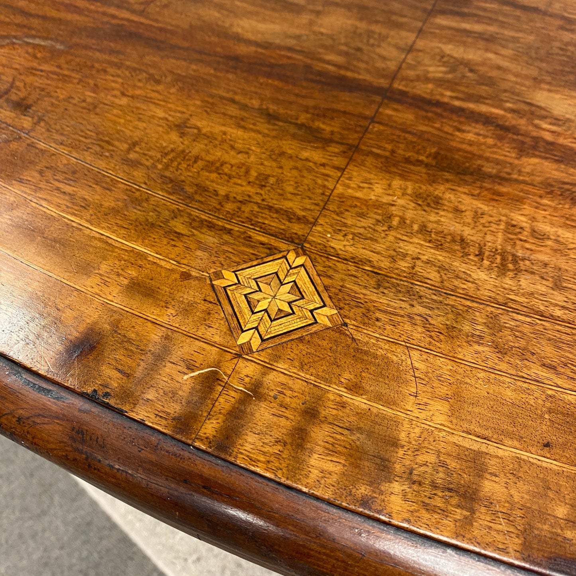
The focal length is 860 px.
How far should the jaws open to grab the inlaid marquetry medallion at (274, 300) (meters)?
0.040 m
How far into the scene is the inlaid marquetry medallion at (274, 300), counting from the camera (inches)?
12.1 in
